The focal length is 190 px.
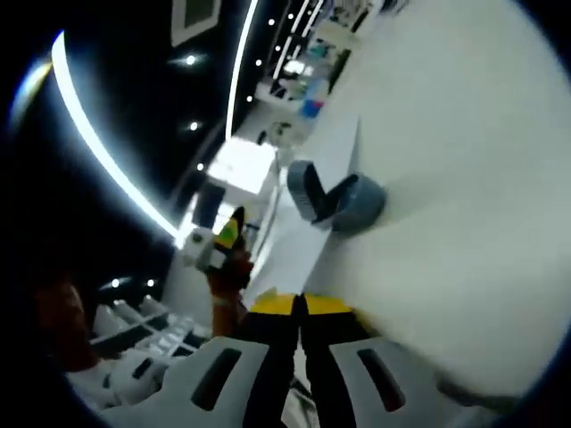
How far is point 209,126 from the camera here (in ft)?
12.716

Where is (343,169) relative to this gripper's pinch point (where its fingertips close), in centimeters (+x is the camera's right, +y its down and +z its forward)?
(3.9, -9.7, 7.4)

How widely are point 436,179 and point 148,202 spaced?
134.41 inches

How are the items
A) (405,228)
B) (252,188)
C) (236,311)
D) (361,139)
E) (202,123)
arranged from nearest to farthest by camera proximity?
(405,228) → (361,139) → (236,311) → (202,123) → (252,188)

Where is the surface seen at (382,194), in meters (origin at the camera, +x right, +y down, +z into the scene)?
(0.053, -0.008, 0.111)

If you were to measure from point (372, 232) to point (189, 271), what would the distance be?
15.021 ft

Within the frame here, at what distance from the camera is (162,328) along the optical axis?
5.646 ft

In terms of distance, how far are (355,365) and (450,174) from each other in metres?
0.087

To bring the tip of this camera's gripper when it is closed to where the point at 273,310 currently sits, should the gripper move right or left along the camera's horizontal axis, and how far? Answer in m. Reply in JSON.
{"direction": "left", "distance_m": 0.023}

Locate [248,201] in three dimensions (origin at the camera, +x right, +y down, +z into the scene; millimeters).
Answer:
(-1199, -158, 4532)

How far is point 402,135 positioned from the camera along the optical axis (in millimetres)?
111

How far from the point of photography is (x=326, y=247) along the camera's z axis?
6.69 inches

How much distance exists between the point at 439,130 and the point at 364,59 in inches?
12.98

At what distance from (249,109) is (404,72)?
620.3 centimetres

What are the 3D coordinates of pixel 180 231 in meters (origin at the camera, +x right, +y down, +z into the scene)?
(-2.793, 0.572, 3.885)

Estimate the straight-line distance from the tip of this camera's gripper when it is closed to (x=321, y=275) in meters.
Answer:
0.030

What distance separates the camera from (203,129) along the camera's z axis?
12.184ft

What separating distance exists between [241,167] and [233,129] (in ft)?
4.318

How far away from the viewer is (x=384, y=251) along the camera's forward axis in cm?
9.5

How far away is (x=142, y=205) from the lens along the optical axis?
2225 mm

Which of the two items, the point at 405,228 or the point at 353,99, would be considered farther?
the point at 353,99

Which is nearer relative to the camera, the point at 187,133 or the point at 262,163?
the point at 187,133

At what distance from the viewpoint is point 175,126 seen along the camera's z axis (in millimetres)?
2680

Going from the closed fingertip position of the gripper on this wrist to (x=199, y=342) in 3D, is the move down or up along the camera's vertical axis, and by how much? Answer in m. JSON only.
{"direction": "down", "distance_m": 1.973}

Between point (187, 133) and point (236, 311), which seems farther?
point (187, 133)

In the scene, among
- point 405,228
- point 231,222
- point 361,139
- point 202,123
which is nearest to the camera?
point 405,228

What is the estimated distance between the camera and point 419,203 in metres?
0.081
